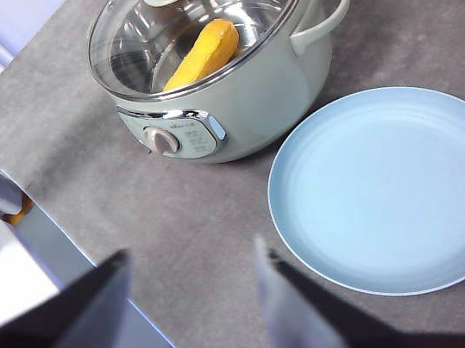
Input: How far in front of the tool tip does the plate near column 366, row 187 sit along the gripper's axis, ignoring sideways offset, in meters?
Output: 0.219
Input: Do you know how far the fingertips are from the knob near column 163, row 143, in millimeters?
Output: 268
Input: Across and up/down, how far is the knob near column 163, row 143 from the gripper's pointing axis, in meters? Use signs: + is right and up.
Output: (-0.032, -0.033)
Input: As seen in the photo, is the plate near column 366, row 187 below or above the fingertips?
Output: above
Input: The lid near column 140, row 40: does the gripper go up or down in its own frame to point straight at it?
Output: up
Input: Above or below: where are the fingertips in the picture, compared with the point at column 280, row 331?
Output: above
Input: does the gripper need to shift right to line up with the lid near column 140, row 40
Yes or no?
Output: no
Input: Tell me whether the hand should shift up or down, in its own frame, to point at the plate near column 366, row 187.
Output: down
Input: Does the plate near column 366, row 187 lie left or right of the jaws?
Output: right
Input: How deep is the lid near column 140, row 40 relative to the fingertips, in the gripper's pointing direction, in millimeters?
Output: 392
